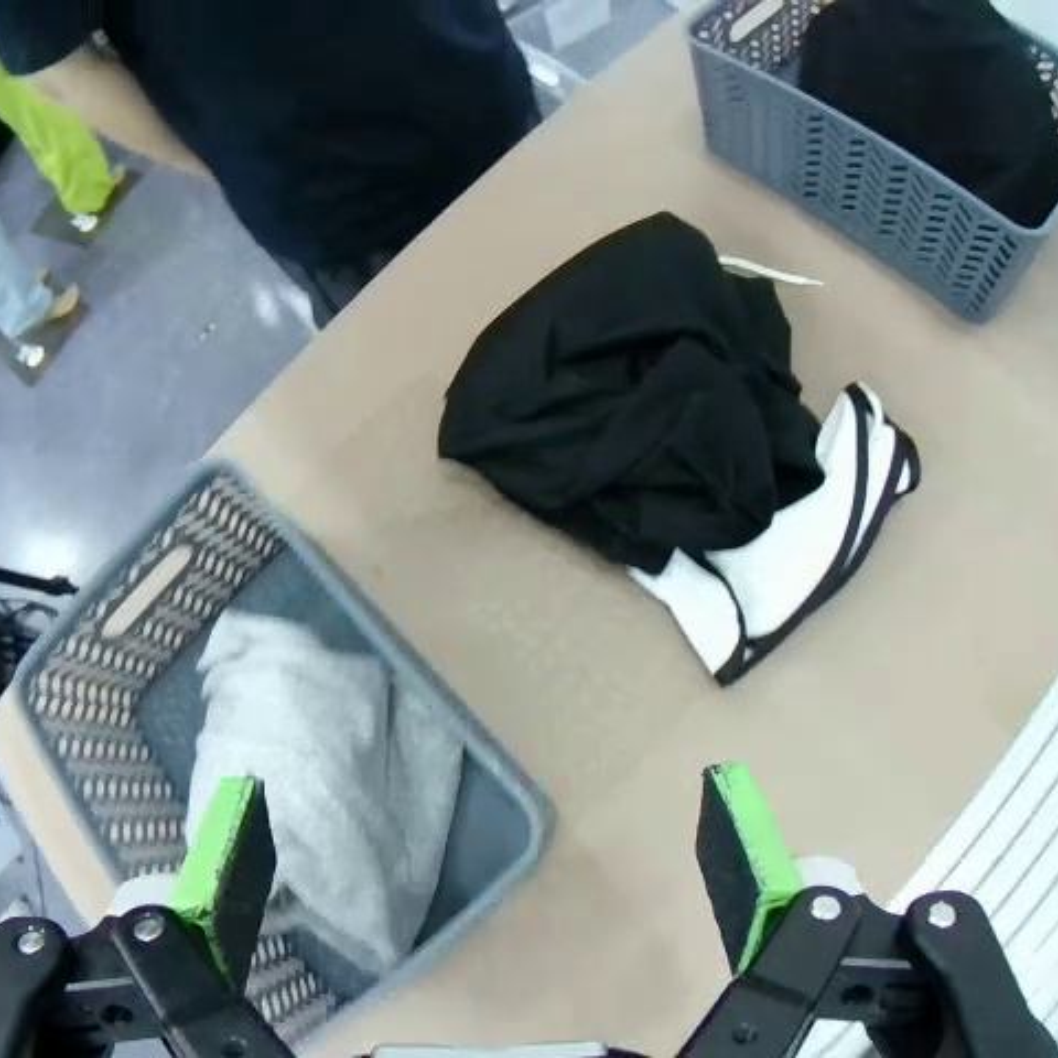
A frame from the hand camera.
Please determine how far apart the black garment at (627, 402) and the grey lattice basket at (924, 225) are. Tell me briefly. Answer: ~25.6cm
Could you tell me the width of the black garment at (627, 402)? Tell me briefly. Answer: Maybe 22.5cm.
